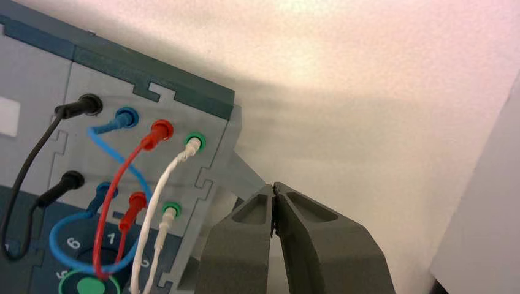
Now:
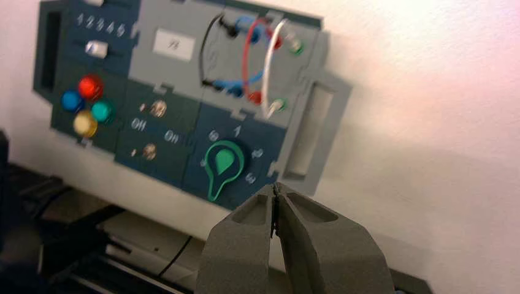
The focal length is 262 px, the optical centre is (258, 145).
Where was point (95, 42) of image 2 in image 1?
out of view
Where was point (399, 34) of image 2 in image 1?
[218, 35]
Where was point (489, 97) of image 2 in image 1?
[327, 100]
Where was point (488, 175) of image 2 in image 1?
[338, 179]
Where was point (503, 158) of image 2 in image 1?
[348, 160]
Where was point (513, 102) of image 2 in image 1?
[349, 103]
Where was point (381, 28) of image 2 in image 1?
[194, 29]
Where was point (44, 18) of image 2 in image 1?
out of view
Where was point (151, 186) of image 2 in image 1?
out of view
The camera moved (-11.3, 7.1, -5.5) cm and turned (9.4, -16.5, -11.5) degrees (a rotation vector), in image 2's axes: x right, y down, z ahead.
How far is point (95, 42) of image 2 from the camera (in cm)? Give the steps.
Match in image 1: out of view, so can't triangulate
Depth ≈ 30.0 cm
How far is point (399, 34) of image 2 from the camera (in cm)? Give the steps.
Match in image 1: (218, 35)
Lens distortion: small
With the camera's turn undone = (218, 35) rotated by (-9.4, 16.5, 11.5) degrees = (311, 84)
Disparity in x = 311 - 399 = -88 px
Pixels from centre = 311 - 258 = 53 px
Depth = (focal length · move right - pixels from centre · move ahead) / disparity = (262 · (-11.3) - 53 · (-5.5)) / (-88) = (-2960.6 - (-291.5)) / (-88) = -2669.1 / (-88) = 30.3 cm
